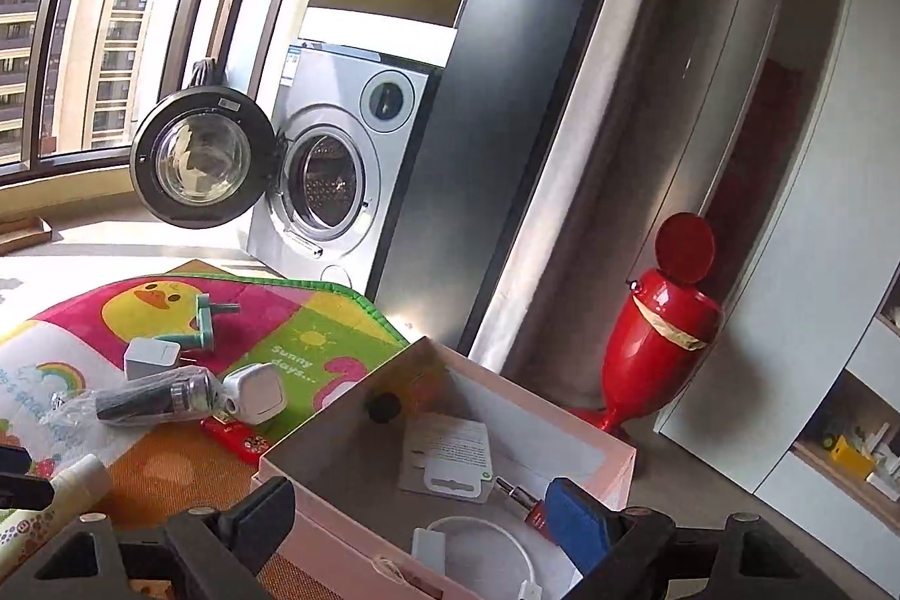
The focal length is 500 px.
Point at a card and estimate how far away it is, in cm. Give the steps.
Position in the image: (455, 451)
Endpoints: (402, 448), (491, 464)
Size in pixels = √((491 - 402)² + (464 - 448)²) = 90 px
True size ≈ 6.8 cm
Distance from the camera = focal length · true size / size in pixels = 500 · 6.8 / 90 = 37.8 cm
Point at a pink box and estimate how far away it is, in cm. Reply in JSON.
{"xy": [346, 544], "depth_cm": 23.8}
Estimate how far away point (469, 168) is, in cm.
120.6
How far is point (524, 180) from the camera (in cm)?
114.1
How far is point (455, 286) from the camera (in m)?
1.354
